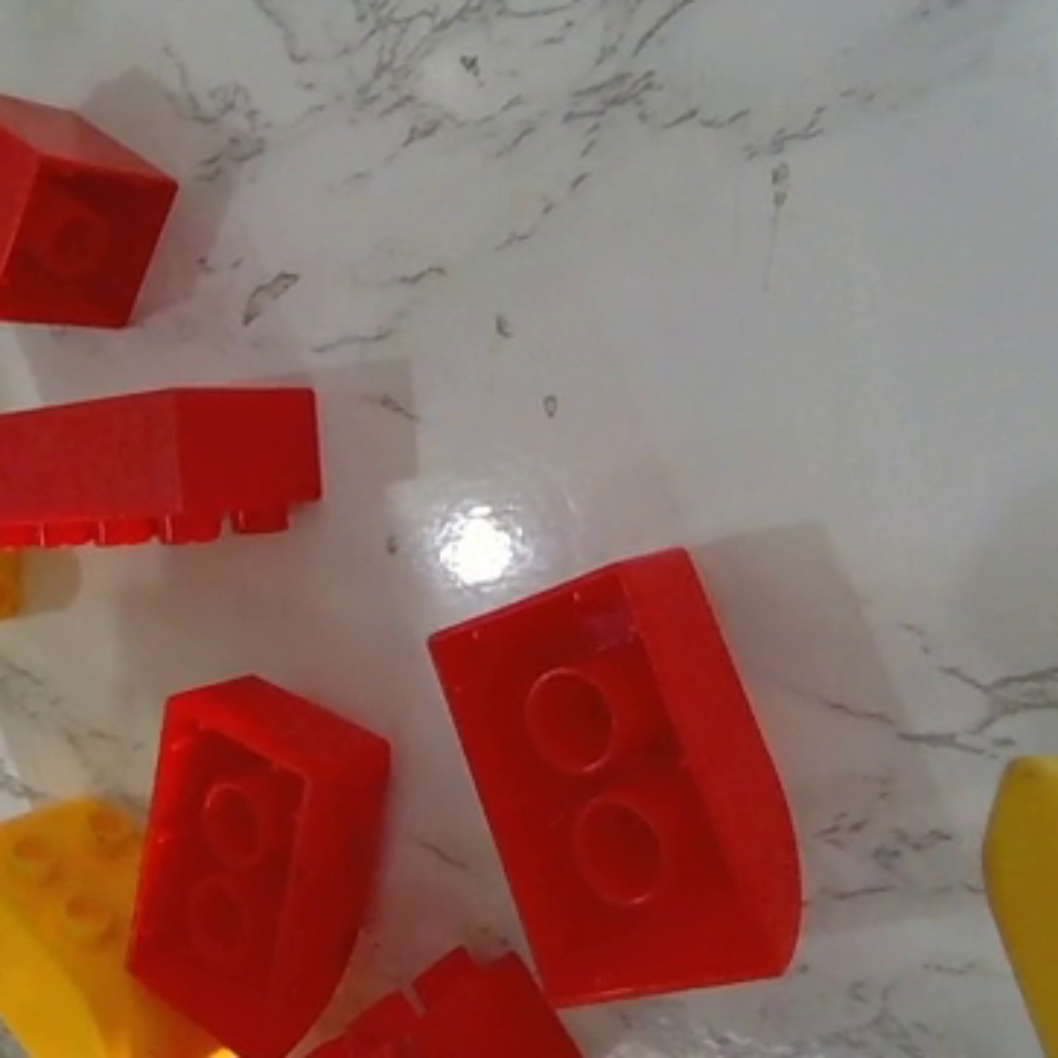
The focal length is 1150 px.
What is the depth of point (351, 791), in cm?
17.2
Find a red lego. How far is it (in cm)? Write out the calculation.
Location: (619, 773)
Edge pixels: (560, 584), (696, 988)
Size in the image = √((696 - 560)² + (988 - 584)²) = 426 px
Actual size ≈ 4.8 cm
Distance = focal length · actual size / size in the image = 1150 · 4.8 / 426 = 13.0 cm
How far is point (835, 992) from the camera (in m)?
0.143
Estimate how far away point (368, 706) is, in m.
0.187
